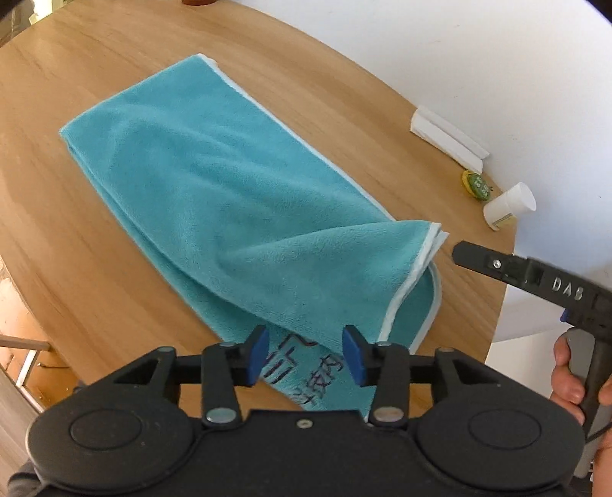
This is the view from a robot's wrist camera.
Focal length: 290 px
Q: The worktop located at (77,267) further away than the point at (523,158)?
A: nope
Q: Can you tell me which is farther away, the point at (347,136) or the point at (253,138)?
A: the point at (347,136)
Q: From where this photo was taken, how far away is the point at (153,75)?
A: 232 mm
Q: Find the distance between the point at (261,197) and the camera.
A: 222 mm
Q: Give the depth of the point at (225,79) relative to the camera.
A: 255 mm
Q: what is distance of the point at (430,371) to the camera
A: 87 mm
